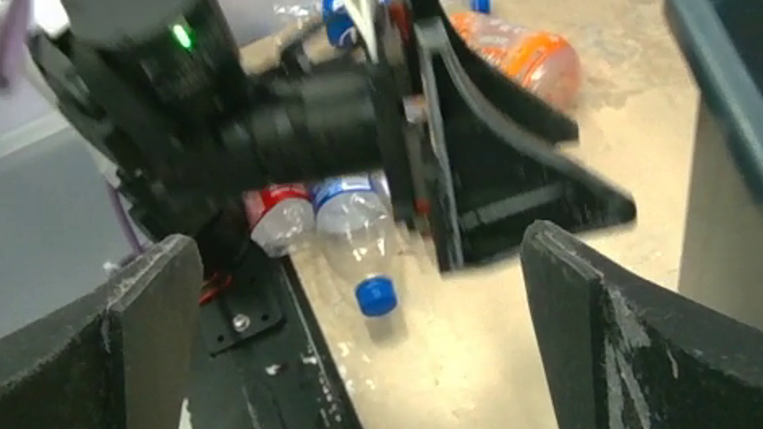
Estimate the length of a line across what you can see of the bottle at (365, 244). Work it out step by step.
True span ≈ 6.5 cm
Edge pixels: (324, 256), (396, 236)
Span in pixels = sqrt((396 - 324)^2 + (256 - 236)^2) = 75 px
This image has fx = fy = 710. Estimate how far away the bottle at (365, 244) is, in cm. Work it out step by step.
Distance = focal length * true span / span in pixels = 710 * 6.5 / 75 = 61.5 cm
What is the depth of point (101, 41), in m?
0.295
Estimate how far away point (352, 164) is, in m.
0.317
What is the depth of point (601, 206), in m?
0.301
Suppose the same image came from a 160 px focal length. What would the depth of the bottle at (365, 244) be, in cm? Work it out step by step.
Distance = focal length * true span / span in pixels = 160 * 6.5 / 75 = 13.9 cm
